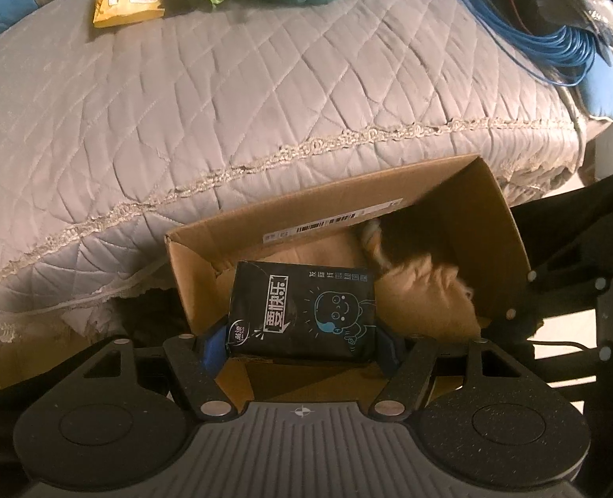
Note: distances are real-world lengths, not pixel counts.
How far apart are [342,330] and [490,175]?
0.639 feet

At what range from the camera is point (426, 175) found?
225 mm

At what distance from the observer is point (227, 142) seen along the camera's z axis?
21.4cm

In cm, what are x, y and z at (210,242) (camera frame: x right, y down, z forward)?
(-7.0, -0.5, 20.4)

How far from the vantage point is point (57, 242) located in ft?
0.60

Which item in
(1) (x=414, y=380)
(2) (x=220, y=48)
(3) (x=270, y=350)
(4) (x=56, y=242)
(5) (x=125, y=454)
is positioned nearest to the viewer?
(5) (x=125, y=454)

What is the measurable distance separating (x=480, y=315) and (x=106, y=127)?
401 millimetres

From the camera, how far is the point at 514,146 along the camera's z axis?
0.32m

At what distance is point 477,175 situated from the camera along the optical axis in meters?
0.23

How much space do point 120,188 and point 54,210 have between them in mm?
70

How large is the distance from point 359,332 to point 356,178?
108mm

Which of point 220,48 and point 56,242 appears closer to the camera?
point 56,242

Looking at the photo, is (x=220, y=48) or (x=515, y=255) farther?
(x=220, y=48)

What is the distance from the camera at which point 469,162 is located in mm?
227

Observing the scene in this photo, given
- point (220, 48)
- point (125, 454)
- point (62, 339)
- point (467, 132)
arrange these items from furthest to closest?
point (62, 339), point (467, 132), point (220, 48), point (125, 454)

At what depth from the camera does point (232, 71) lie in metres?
0.22

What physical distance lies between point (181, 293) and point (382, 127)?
0.727 ft

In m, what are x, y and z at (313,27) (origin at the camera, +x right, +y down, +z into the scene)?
(0.009, -0.246, 0.257)

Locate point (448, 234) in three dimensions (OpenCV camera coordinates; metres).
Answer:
(0.150, -0.016, 0.283)

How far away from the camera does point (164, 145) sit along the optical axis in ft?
0.66

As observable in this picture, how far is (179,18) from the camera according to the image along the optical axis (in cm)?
23.9

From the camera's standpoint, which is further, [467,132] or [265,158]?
[467,132]

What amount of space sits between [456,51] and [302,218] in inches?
12.82
